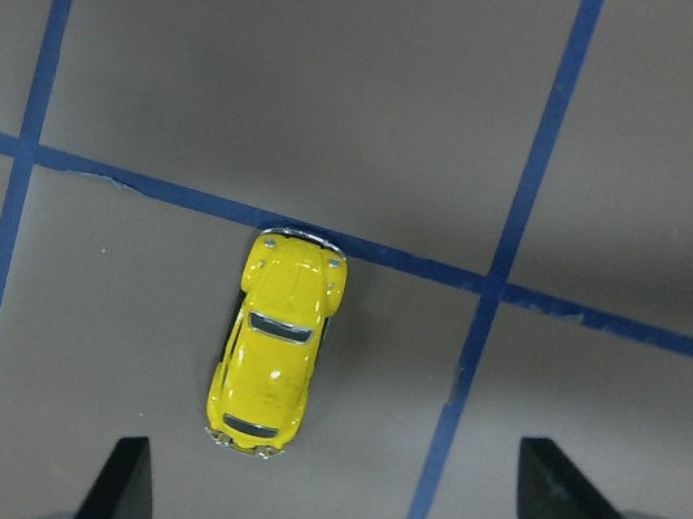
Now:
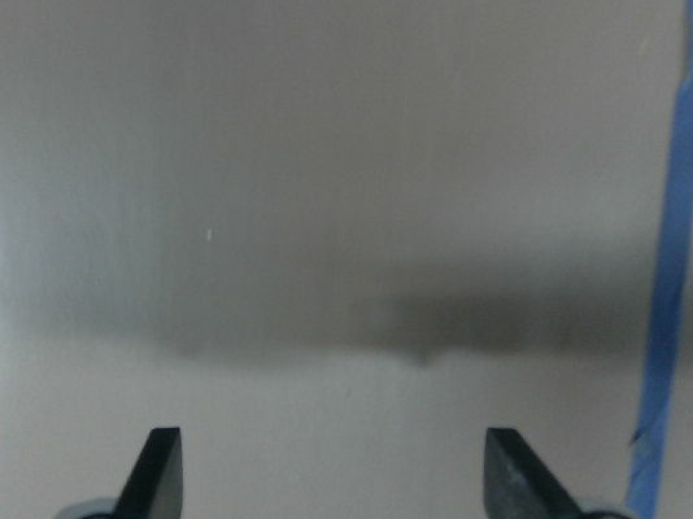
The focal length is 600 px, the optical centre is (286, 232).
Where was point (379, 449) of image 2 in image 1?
out of view
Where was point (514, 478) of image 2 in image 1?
on the gripper
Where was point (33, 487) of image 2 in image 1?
out of view
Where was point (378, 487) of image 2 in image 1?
out of view
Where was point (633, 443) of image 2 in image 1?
out of view
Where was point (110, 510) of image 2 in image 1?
on the gripper
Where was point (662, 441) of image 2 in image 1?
out of view
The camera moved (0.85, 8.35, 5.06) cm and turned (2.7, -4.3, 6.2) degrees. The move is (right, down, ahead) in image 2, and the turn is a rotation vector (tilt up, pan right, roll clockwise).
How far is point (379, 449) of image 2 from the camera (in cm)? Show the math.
Match in image 1: out of view, so can't triangulate
Depth by eye ≈ 23.0 cm
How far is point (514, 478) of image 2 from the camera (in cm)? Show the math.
Match in image 1: it moves with the camera, so can't triangulate
Depth by eye ≈ 13.0 cm
